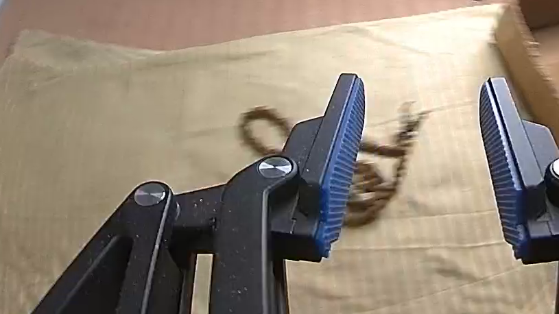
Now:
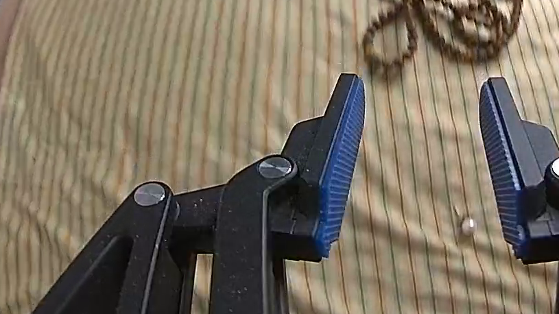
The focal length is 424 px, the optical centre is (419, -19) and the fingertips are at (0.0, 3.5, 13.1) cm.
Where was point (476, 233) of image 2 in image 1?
out of view
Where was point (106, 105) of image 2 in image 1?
[44, 239]
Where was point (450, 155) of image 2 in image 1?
[324, 311]
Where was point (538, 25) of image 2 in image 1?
[424, 181]
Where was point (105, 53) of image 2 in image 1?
[39, 194]
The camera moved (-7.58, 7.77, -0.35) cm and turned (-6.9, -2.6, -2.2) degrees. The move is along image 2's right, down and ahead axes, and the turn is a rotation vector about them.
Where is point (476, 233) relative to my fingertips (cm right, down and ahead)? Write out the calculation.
Same point in image 1: out of view, so can't triangulate
Estimated depth ≈ 20.1 cm
Right of the camera ≈ 3.1 cm
Down from the camera ≈ 13.8 cm
Offset = (right, down, depth) − fingertips = (3.1, 13.8, 20.1) − (0.0, 3.5, 13.1) = (3.1, 10.3, 7.0) cm
If I closed now, would that point be between the fingertips? no
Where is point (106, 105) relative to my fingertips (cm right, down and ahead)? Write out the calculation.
Same point in image 1: (44, 239)
Lens distortion: too large to triangulate
Estimated depth ≈ 20.1 cm
Right of the camera ≈ -19.4 cm
Down from the camera ≈ 7.7 cm
Offset = (right, down, depth) − fingertips = (-19.4, 7.7, 20.1) − (0.0, 3.5, 13.1) = (-19.4, 4.2, 7.0) cm
If I closed now, would that point be between the fingertips? no
